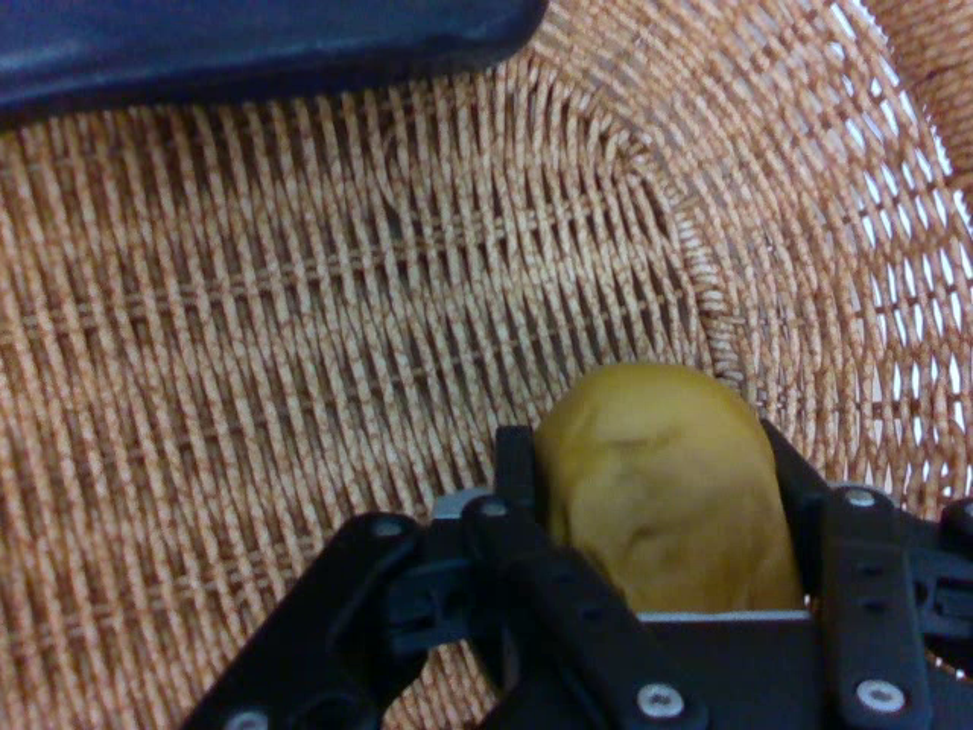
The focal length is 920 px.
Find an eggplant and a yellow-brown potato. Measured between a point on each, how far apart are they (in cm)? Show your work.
Eggplant: pixel (227, 47), depth ≈ 17.0 cm
Yellow-brown potato: pixel (660, 487), depth ≈ 15.5 cm
Offset in the image plane ≈ 11.0 cm
Depth offset = 17.0 − 15.5 = 1.5 cm
Total distance = √(offset in the image plane² + depth offset²) = √(11.0² + 1.5²) = 11.1 cm
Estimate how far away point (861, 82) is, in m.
0.210
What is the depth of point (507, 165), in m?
0.222
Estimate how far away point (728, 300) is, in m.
0.232
